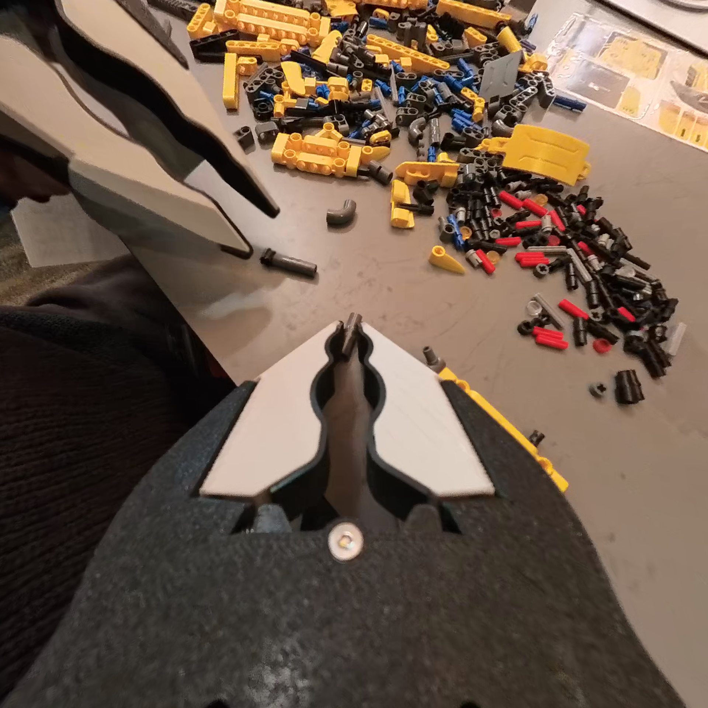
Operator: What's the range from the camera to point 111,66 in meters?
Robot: 0.12
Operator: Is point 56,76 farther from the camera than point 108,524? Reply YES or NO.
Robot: NO.
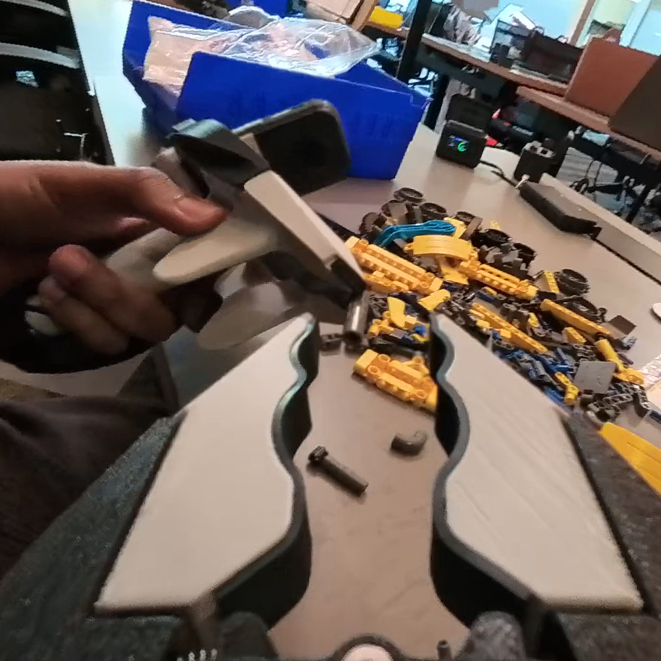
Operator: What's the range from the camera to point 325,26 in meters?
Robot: 0.52
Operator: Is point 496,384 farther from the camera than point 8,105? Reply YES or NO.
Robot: NO.
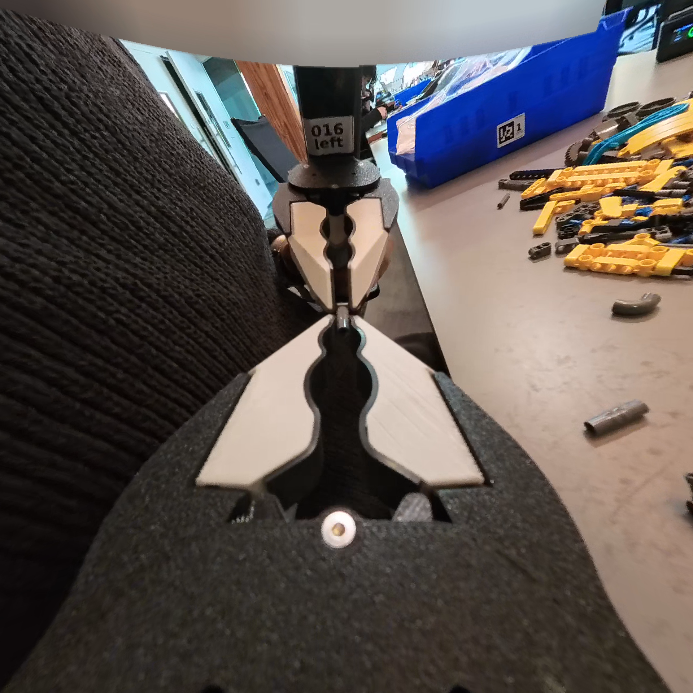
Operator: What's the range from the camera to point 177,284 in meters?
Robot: 0.12
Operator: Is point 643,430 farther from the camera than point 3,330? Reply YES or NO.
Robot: YES.
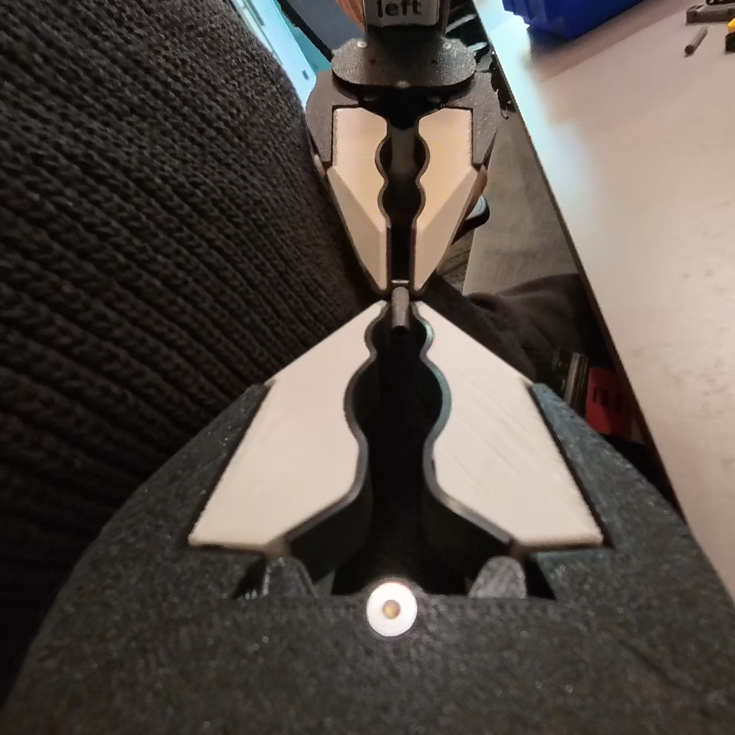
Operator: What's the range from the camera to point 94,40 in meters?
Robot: 0.12
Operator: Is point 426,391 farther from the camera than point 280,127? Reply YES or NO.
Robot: NO.
